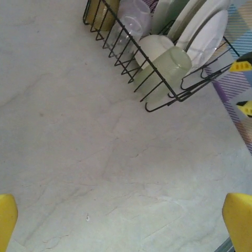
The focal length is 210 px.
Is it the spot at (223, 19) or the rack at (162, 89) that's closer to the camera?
the rack at (162, 89)

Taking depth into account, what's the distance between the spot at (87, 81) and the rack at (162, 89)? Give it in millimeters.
~161 millimeters

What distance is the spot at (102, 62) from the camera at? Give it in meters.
~0.484 meters

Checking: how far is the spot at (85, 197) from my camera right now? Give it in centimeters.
~32.9 centimeters

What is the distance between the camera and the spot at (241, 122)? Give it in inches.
~30.3 inches

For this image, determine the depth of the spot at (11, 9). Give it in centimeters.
~40.8 centimeters

